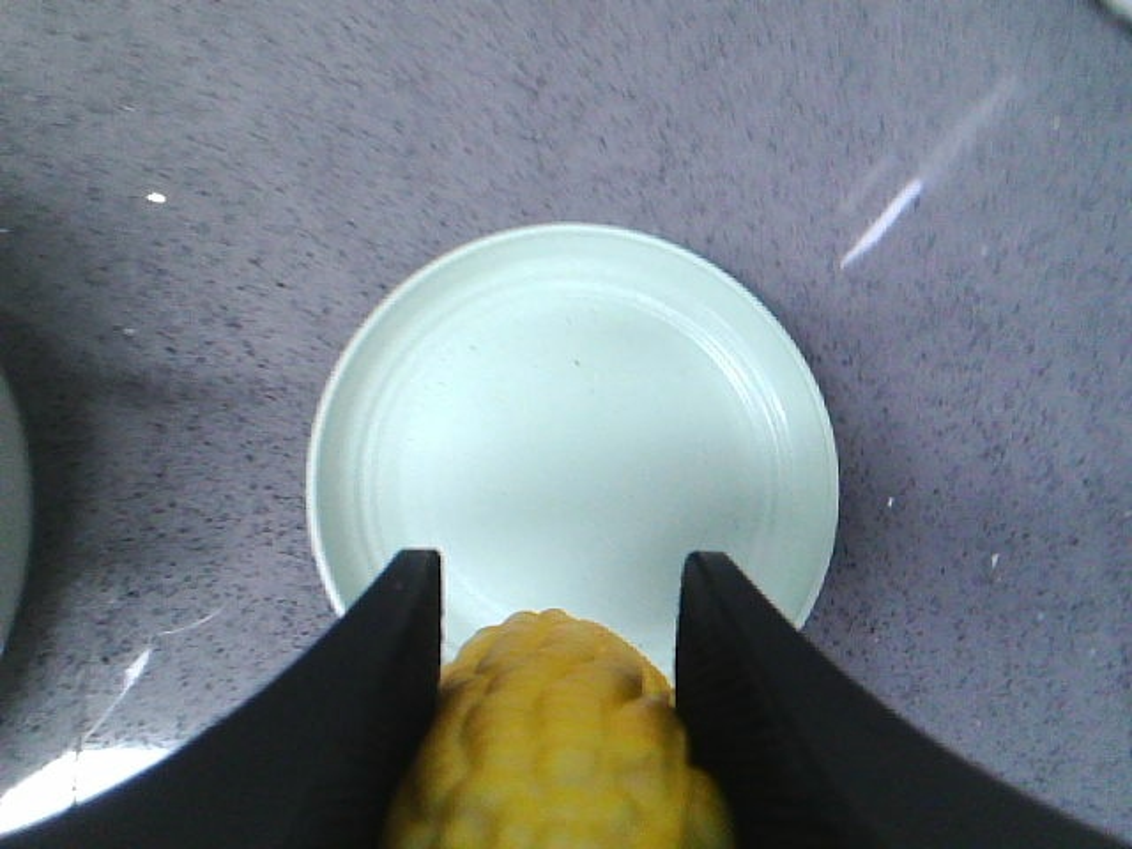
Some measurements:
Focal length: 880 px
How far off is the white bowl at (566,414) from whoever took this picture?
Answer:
0.352 meters
